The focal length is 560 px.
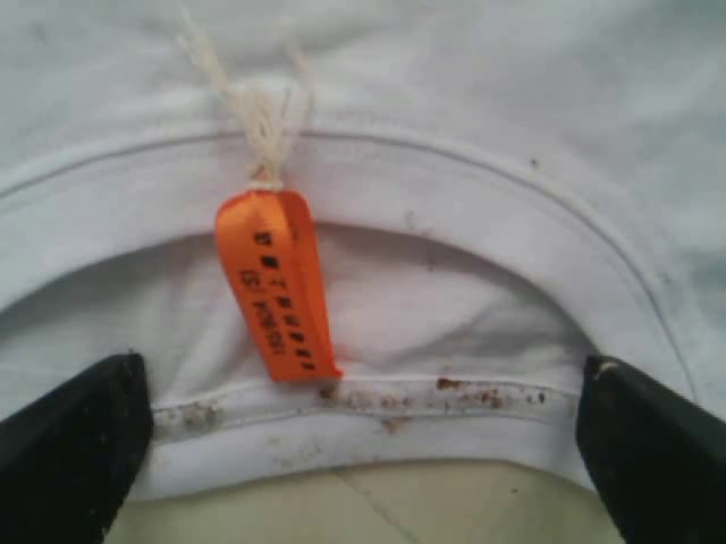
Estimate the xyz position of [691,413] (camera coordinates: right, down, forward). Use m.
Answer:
(0.054, 0.027, 0.092)

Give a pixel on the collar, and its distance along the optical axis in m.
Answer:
(454, 193), 0.117 m

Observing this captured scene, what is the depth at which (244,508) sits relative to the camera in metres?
0.14

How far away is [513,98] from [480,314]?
49mm

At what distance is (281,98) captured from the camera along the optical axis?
10.5 centimetres

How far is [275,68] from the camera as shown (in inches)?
4.08

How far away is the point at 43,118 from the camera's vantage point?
102 mm

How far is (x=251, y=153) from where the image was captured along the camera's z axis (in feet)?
0.35

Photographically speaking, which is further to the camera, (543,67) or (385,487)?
(385,487)

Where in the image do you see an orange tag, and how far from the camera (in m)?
(278, 285), 0.102 m

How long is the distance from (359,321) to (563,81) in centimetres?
6.6

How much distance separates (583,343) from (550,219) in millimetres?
36

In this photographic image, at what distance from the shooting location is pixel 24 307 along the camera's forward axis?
114 mm

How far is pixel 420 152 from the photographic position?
113mm

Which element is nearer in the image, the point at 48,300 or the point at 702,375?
the point at 48,300

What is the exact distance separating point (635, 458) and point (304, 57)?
0.09m

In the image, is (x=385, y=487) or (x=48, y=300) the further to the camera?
(x=385, y=487)

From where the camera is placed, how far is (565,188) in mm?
120

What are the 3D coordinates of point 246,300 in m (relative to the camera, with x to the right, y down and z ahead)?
(-0.021, 0.010, 0.104)
